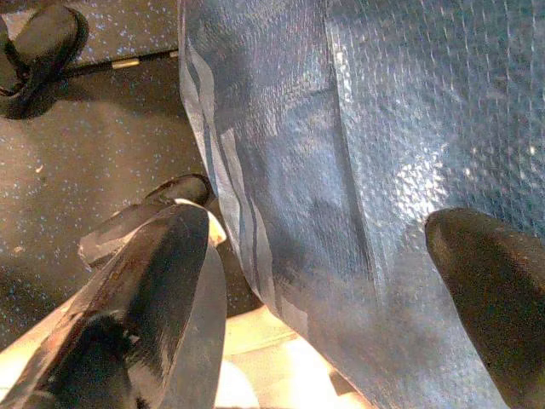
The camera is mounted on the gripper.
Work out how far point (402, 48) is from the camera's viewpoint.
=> about 107 mm
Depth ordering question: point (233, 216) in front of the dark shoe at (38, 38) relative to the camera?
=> yes
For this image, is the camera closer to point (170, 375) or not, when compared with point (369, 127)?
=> yes
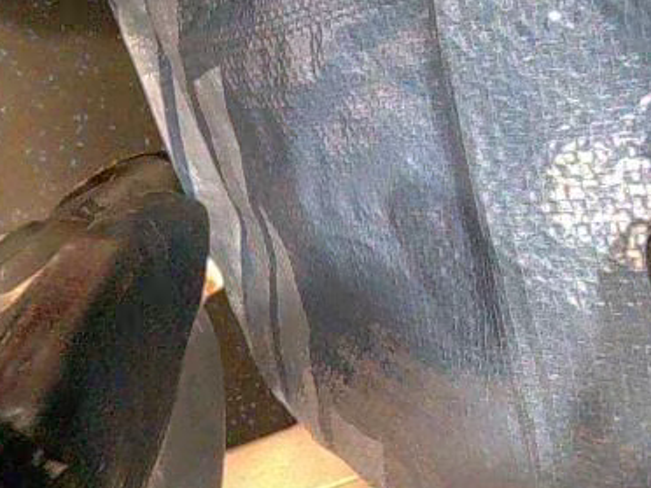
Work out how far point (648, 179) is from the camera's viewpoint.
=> about 106 mm
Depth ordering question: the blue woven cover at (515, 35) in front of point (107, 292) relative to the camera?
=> no
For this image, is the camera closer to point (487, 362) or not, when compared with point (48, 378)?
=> no
